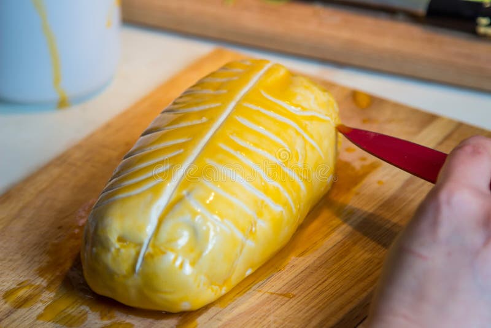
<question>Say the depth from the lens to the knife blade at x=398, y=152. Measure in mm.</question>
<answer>557 mm</answer>
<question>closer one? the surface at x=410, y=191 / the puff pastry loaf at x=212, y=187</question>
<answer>the puff pastry loaf at x=212, y=187</answer>
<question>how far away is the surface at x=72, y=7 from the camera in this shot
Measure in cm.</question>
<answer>61.4 cm</answer>
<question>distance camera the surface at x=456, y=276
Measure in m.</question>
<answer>0.454 m</answer>
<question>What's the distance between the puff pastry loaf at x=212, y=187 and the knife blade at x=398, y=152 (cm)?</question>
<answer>13.4 cm</answer>
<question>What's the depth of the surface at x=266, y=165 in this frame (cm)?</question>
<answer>52.0 cm</answer>
